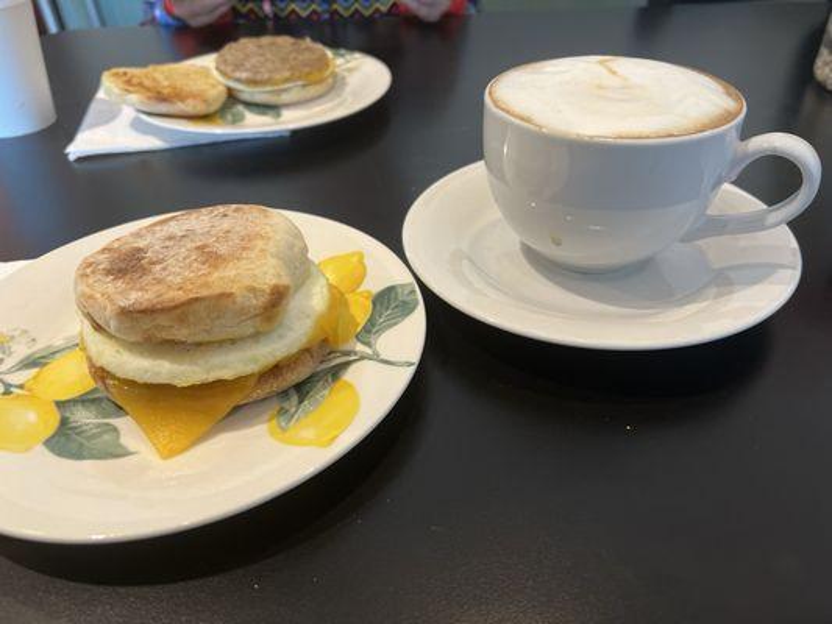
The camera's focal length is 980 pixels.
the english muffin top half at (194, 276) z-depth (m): 0.34
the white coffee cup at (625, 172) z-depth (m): 0.37
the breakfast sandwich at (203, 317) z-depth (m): 0.34
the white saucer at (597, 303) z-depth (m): 0.41
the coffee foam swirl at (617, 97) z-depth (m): 0.40
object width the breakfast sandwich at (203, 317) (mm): 89
